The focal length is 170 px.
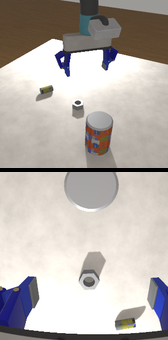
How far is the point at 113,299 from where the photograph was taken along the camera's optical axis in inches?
15.45

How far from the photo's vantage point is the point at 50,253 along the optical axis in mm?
362

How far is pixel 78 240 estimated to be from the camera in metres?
0.350

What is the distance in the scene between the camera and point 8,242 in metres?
0.358

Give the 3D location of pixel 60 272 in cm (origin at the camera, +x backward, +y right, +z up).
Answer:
(-37.6, -5.2, -3.8)

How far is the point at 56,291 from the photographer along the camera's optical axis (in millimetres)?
392

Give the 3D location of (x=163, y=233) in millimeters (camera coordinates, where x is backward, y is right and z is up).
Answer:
(-336, 169, 47)

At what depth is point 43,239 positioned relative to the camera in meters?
0.352

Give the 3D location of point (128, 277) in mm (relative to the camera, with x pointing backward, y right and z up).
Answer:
(-372, 98, -49)

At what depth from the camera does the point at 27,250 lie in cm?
36.2

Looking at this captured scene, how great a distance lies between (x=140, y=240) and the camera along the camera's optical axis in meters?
0.343

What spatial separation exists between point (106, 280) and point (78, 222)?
142mm

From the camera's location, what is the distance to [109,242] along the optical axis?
13.70 inches
